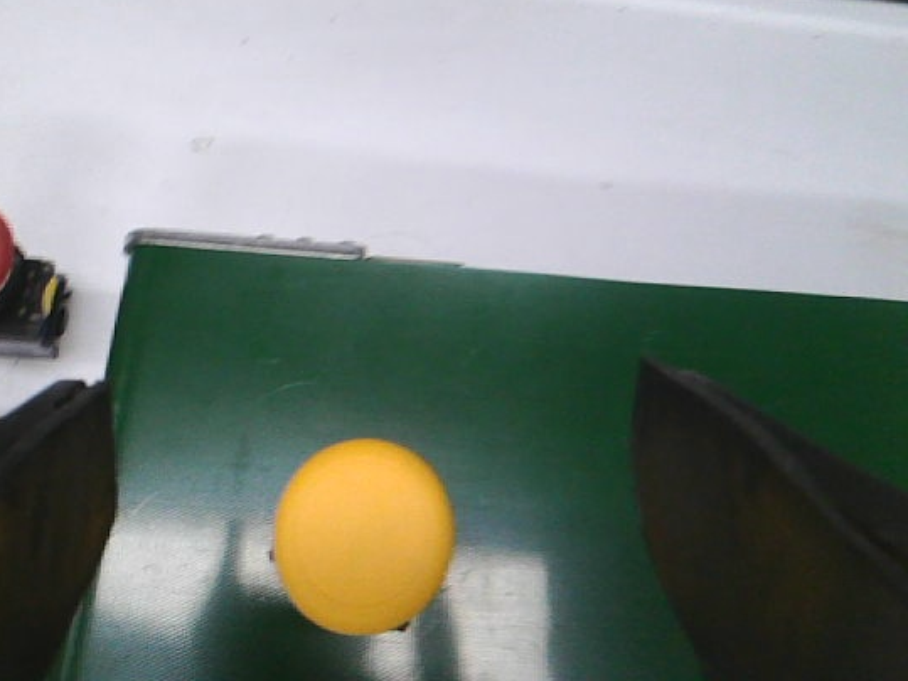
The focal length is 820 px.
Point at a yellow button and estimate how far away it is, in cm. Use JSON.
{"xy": [364, 536], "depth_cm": 16.0}
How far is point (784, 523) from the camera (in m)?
0.081
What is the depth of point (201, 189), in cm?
35.1
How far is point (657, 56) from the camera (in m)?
0.391
